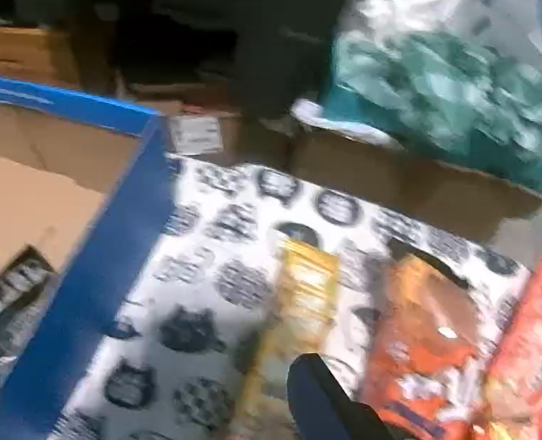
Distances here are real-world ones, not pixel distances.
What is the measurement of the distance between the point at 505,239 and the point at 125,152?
0.836 metres

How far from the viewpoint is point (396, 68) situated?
17.33 inches

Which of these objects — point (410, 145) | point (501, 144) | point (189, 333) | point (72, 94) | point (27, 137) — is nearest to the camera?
point (72, 94)

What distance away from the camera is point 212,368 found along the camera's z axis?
261 mm

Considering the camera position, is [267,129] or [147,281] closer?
[147,281]

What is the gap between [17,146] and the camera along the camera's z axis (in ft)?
1.056

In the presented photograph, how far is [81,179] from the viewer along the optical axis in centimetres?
33.0

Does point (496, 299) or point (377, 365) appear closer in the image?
point (377, 365)

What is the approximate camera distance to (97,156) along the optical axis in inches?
11.55

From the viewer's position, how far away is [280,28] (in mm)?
398

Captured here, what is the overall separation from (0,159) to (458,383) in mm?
409

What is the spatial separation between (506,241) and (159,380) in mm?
828

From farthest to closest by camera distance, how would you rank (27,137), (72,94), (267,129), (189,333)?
(267,129) → (27,137) → (189,333) → (72,94)

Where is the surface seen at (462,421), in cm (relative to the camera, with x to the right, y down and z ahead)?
(12.2, 11.3, 22.4)

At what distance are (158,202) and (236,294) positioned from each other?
8.1 centimetres

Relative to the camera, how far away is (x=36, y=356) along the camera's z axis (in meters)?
0.180

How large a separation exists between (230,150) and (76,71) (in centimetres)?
35.1

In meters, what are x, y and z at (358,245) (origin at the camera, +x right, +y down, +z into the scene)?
(0.068, 0.018, 0.331)

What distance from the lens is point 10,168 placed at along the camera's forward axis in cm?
34.1

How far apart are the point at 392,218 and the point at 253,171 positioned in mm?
117

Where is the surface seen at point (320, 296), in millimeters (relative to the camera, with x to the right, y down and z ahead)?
(33, 48, 281)

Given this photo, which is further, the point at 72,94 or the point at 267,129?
the point at 267,129

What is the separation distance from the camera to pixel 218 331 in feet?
0.900
